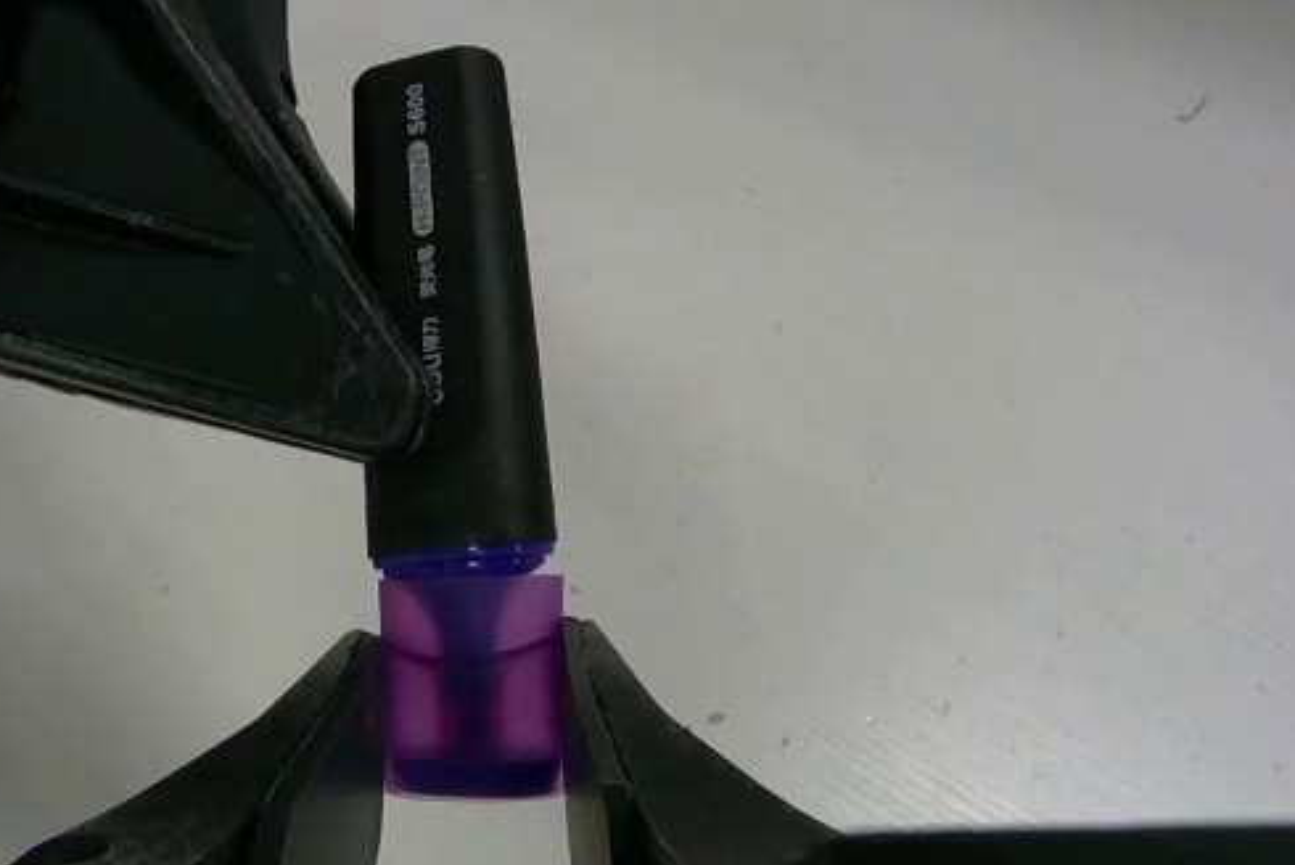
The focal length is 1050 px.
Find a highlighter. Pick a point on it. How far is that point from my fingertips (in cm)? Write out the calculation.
Where the fingertips would meet: at (475, 648), depth ~ 14.9 cm
Highlighter: at (463, 506), depth ~ 13.9 cm
Forward = object depth - fingertip depth = 13.9 - 14.9 = -1.0 cm
Right of the fingertips ~ -0.1 cm
Down from the fingertips ~ -2.0 cm
Straight-line distance = sqrt(forward**2 + right**2 + down**2) = sqrt((-1.0)**2 + (-0.1)**2 + (-2.0)**2) = 2.2 cm
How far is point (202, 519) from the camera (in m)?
0.428
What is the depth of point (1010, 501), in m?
0.393
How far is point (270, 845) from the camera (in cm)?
7.6
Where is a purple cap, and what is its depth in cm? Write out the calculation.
Position in the image: (474, 662)
Edge pixels: (471, 575), (471, 797)
Size in pixels = 797 - 575 = 222 px
Actual size ~ 2.9 cm
Distance = focal length * actual size / size in pixels = 1050 * 2.9 / 222 = 13.7 cm
